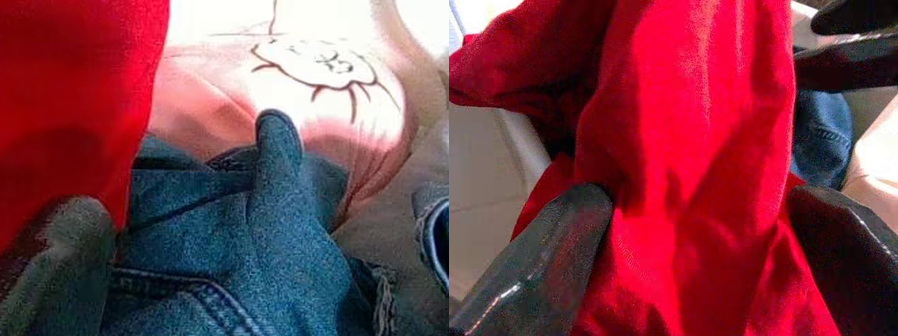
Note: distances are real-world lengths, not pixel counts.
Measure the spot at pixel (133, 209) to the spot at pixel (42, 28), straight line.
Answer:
Approximately 0.075 metres.
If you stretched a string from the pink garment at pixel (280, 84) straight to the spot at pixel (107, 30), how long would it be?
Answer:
I'd say 0.158 metres.
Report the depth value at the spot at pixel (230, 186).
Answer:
About 0.205 metres.
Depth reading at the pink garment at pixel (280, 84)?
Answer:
Around 0.310 metres.
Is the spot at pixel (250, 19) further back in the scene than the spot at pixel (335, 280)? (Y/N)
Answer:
Y.
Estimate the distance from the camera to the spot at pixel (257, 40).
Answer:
Somewhere near 0.346 metres.
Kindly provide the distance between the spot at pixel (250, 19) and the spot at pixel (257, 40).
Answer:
It's about 0.028 metres.
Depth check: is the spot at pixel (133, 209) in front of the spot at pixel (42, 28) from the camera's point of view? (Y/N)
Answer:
N.
